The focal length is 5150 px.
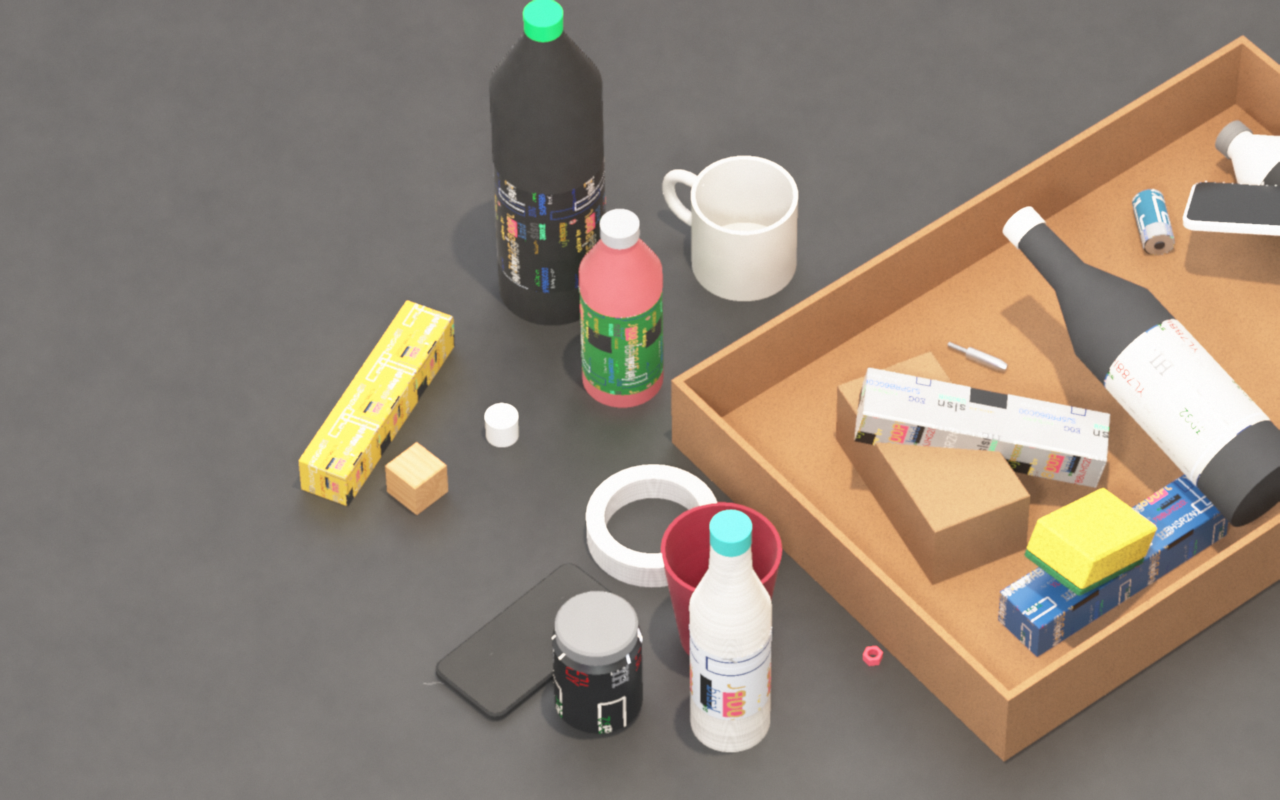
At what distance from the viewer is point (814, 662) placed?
391.3cm

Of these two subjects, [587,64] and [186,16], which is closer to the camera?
[587,64]

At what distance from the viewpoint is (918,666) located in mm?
3890

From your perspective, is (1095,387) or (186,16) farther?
(186,16)

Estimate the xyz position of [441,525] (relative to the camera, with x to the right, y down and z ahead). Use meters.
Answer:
(-0.154, 0.098, 4.005)

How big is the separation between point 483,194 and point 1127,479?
0.598m

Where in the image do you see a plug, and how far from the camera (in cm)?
(981, 357), 409.6 cm

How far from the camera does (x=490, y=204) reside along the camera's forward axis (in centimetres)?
422.6

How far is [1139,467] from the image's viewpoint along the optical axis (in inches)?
158.71

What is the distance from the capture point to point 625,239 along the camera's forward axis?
3.958m

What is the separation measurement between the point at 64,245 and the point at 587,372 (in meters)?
0.459

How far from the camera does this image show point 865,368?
161.47 inches

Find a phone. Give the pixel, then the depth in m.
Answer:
(514,647), 3.916 m

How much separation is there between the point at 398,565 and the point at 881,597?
0.382m

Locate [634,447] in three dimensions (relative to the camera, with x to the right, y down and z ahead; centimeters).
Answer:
(-0.4, 3.7, 405.4)

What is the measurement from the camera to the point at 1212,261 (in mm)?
4172

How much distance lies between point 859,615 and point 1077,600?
0.167 m

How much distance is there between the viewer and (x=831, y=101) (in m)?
4.298
